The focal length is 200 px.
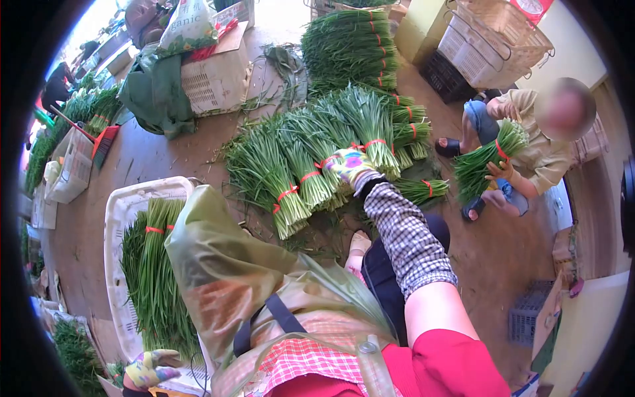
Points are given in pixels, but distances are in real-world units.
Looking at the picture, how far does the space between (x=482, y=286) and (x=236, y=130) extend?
1.711 meters

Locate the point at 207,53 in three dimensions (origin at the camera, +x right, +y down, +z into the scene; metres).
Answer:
(-0.514, -0.657, 0.563)

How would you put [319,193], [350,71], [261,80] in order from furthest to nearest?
[261,80] > [350,71] > [319,193]

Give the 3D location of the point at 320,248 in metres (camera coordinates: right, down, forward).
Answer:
(-0.033, 0.175, 0.842)

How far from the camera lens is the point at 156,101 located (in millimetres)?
654

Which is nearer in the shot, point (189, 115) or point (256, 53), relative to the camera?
point (189, 115)

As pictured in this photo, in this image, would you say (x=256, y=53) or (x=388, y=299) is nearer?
(x=388, y=299)

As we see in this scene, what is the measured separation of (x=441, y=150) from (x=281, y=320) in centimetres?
124.1

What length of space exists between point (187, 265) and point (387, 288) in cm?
43.3

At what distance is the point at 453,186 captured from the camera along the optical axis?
3.346ft

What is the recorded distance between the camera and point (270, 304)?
1.132ft

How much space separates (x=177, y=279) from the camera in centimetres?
31.4

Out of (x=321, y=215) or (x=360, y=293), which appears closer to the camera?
(x=360, y=293)

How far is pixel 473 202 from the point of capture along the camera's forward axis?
0.961 metres

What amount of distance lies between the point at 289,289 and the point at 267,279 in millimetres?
97

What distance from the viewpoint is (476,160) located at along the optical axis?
0.610 m

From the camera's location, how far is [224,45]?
1.991 feet

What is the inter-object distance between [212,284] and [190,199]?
21.3 cm

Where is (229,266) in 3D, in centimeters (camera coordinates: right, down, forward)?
(-20.6, 12.6, 37.8)

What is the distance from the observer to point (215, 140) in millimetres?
898

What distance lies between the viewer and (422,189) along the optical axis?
914mm

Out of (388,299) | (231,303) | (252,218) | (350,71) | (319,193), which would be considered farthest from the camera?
(350,71)

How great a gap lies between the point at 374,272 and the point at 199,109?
1.184 meters
